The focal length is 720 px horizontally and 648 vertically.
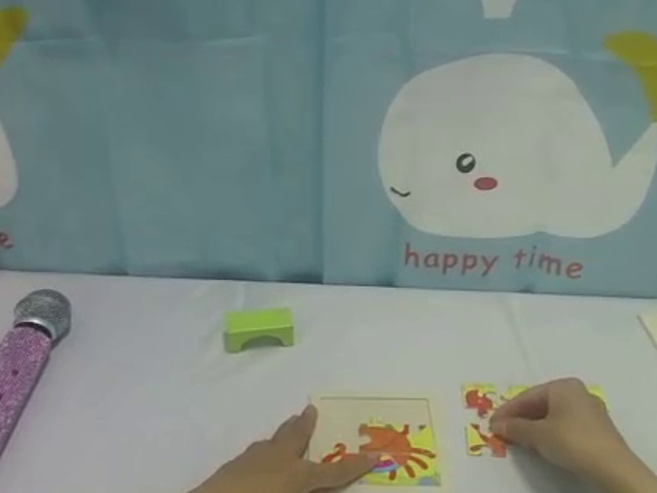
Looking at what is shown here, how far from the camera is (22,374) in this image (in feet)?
2.001

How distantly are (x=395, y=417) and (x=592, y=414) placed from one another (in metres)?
0.156

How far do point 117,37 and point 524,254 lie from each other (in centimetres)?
44.8

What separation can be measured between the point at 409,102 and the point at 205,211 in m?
0.233

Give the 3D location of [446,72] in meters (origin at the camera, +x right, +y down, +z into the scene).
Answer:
(0.101, -0.166, 0.608)

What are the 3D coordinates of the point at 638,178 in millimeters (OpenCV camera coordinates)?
(286, -70, 662)

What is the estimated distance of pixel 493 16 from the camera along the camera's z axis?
572 millimetres

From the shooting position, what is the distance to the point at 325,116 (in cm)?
63.2

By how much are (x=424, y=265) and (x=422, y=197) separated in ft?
0.307

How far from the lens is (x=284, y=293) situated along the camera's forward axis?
741 mm

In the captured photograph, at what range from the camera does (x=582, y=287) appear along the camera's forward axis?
0.759 m

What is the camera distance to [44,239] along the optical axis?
73.5cm

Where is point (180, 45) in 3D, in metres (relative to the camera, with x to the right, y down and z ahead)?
(-0.125, -0.188, 0.596)

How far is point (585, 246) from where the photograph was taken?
2.365 feet

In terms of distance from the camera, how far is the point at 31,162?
672mm

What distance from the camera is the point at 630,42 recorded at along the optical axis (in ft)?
1.888

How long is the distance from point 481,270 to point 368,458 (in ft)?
0.863
